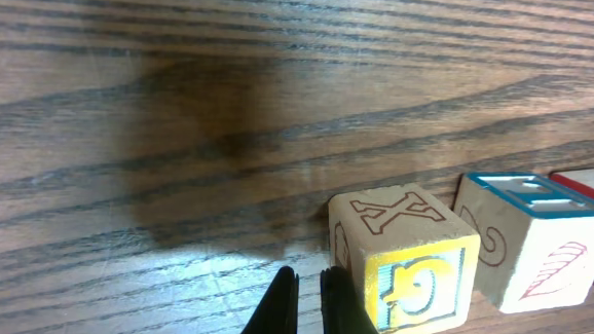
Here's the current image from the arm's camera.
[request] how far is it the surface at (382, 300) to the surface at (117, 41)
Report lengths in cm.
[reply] 8.6 centimetres
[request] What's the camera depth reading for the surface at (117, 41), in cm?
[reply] 7.6 centimetres
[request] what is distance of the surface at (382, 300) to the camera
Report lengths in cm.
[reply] 8.0 centimetres
